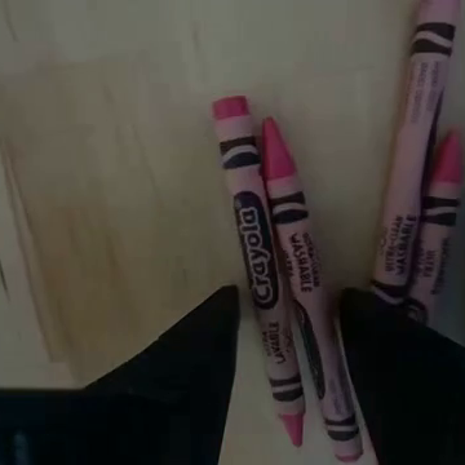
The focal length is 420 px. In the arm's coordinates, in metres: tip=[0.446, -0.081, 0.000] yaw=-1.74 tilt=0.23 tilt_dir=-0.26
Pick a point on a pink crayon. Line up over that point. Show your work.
Pink crayon: at (284, 191)
Spot straight below the gripper: (293, 308)
Error right in the image ≈ -0.003 m
Error up in the image ≈ 0.031 m
Image right, in the arm's axes = (cos(yaw), sin(yaw)) = (cos(-1.74), sin(-1.74)) = (-0.168, -0.986)
Image up, in the arm's axes = (-sin(yaw), cos(yaw)) = (0.986, -0.168)
Move = error right × image right + error up × image up = -0.003 × (-0.168, -0.986) + 0.031 × (0.986, -0.168) = (0.031, -0.002) m
Target = tip + move = (0.446, -0.081) + (0.031, -0.002) = (0.477, -0.083) m
Length of the move = √(0.031² + (-0.002)²) = 0.031 m
Lined up already (within 0.02 m)? 0.031 ≥ 0.02, so no
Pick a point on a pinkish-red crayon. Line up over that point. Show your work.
Pinkish-red crayon: at (230, 109)
Spot straight below the gripper: (293, 308)
Error right in the image ≈ -0.015 m
Error up in the image ≈ 0.049 m
Image right, in the arm's axes = (cos(yaw), sin(yaw)) = (cos(-1.74), sin(-1.74)) = (-0.168, -0.986)
Image up, in the arm's axes = (-sin(yaw), cos(yaw)) = (0.986, -0.168)
Move = error right × image right + error up × image up = -0.015 × (-0.168, -0.986) + 0.049 × (0.986, -0.168) = (0.051, 0.007) m
Target = tip + move = (0.446, -0.081) + (0.051, 0.007) = (0.497, -0.074) m
Length of the move = √(0.051² + 0.007²) = 0.051 m
Lined up already (within 0.02 m)? 0.051 ≥ 0.02, so no
